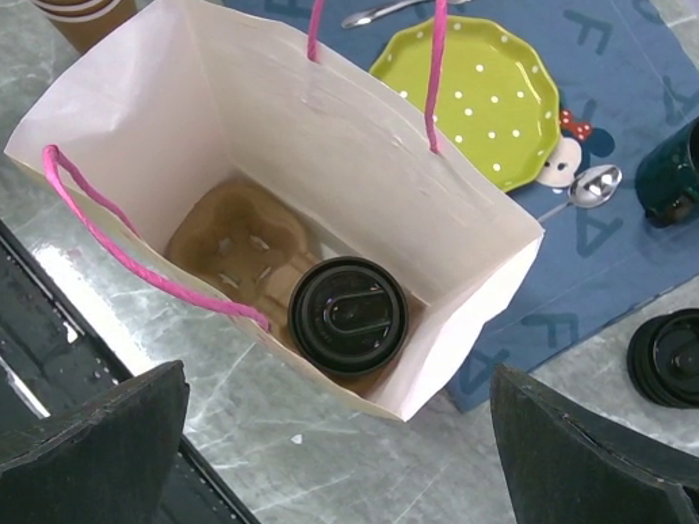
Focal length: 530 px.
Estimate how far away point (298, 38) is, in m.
0.250
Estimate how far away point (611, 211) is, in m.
0.541
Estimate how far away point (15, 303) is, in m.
0.479
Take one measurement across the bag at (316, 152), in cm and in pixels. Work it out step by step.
Actual span ≈ 21.7 cm
Opposite edges: (139, 14), (508, 303)
Span in pixels = sqrt((508 - 139)^2 + (303 - 14)^2) = 469 px
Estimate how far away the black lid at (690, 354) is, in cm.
48.1
